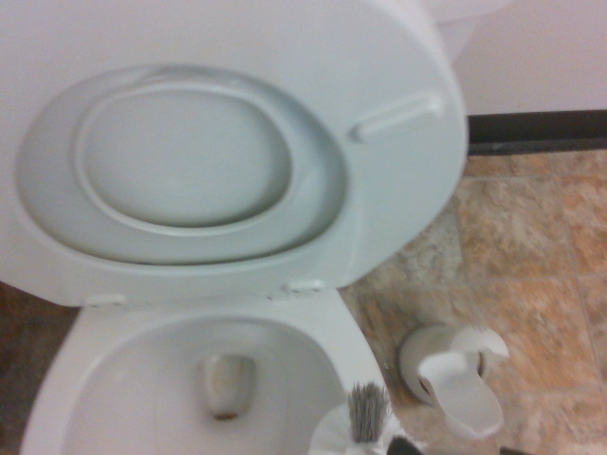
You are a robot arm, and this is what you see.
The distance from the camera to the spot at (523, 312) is 101 cm.
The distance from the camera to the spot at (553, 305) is 101 cm.
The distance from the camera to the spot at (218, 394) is 84 cm.
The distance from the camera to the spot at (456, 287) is 101 cm.
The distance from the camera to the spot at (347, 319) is 60 cm.
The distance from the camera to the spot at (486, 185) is 108 cm.
